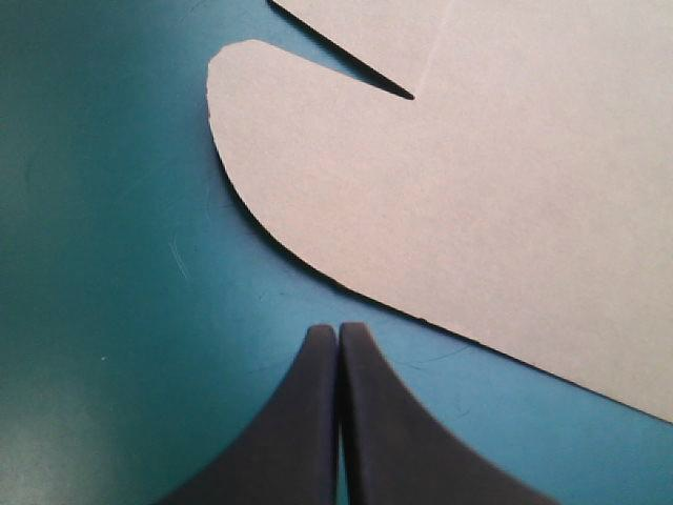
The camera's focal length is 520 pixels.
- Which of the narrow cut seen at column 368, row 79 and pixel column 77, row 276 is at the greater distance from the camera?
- The narrow cut seen at column 368, row 79
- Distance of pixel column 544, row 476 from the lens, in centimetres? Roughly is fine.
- 20 centimeters
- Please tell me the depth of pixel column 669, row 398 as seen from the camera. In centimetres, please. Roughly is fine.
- 22 centimeters
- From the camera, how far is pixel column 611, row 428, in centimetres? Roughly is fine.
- 21 centimeters
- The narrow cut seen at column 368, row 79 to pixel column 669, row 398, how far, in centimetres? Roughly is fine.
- 19 centimeters
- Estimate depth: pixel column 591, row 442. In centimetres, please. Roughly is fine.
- 21 centimeters
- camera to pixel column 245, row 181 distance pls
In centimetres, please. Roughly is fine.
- 22 centimeters
